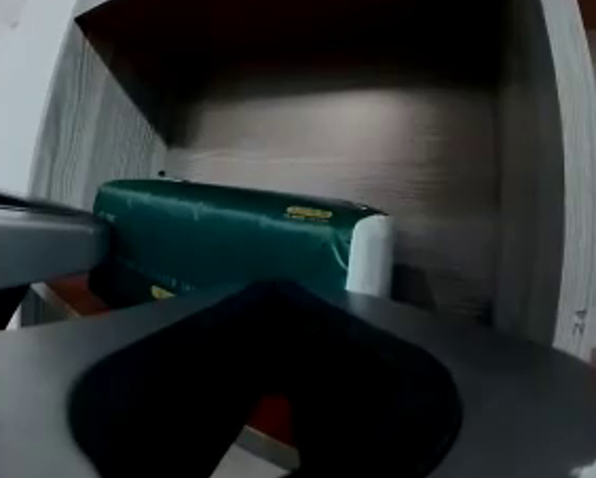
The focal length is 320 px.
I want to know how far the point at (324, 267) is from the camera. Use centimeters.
12.4 centimeters
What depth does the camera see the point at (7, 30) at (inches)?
29.1 inches
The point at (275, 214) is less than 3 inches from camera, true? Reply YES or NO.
NO
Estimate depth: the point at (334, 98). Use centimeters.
23.0 centimeters
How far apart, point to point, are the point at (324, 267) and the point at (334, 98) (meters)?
0.160 meters
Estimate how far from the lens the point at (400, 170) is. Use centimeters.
21.4 centimeters
